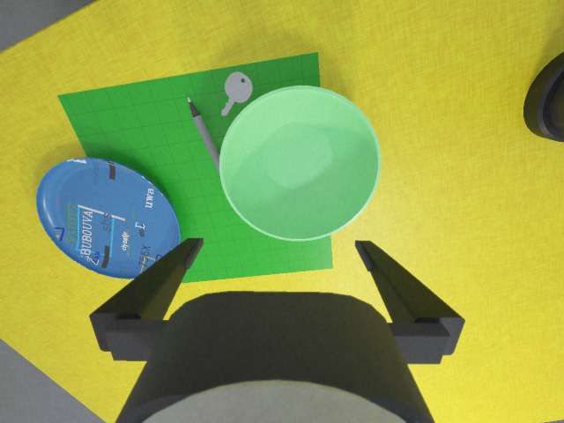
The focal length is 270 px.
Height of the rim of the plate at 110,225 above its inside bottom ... 0.6 inches
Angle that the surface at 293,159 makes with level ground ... 0 degrees
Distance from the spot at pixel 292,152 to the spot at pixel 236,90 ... 3.4 inches
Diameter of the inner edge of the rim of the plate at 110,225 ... 6.7 inches
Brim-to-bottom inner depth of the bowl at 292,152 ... 2.2 inches
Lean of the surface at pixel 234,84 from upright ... 90 degrees
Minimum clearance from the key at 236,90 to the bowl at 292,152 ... 1.0 inches
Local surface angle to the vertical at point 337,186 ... 48 degrees
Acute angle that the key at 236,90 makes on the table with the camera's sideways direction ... 53 degrees
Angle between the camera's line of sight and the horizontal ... 63 degrees
